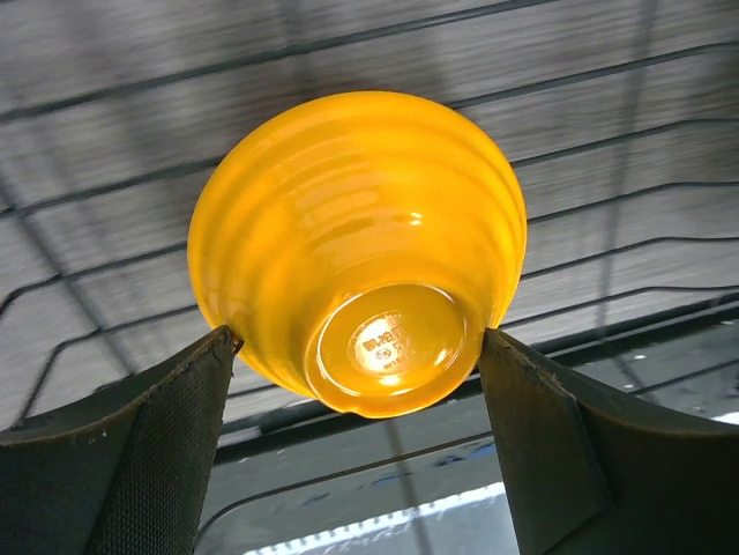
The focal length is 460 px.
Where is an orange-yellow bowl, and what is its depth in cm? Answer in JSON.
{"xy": [358, 237], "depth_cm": 12.2}
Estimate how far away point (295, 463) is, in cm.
28.0
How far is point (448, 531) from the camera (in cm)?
37.1
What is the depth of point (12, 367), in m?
0.199
